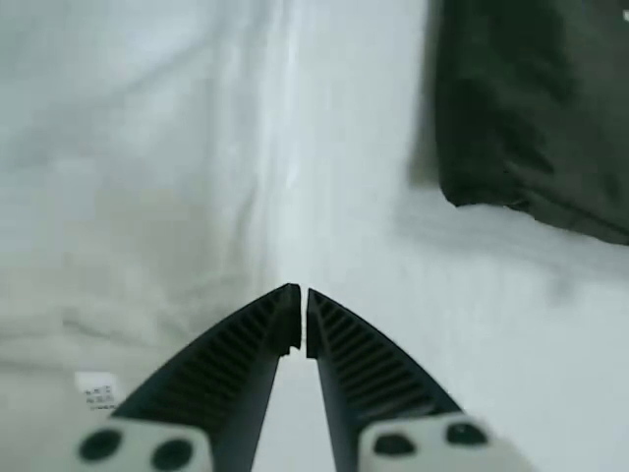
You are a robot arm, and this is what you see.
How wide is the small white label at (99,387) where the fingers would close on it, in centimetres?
1.4 cm

